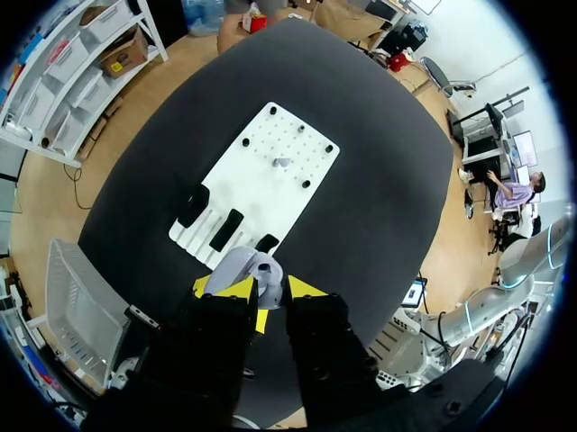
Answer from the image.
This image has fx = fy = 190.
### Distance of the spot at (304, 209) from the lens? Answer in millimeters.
Maybe 312mm.

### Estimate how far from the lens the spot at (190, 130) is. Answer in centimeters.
Somewhere near 29.5cm.

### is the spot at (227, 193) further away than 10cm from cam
yes

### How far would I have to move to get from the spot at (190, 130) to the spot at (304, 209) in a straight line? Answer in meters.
About 0.245m, straight-line.

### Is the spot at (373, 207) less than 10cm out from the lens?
no

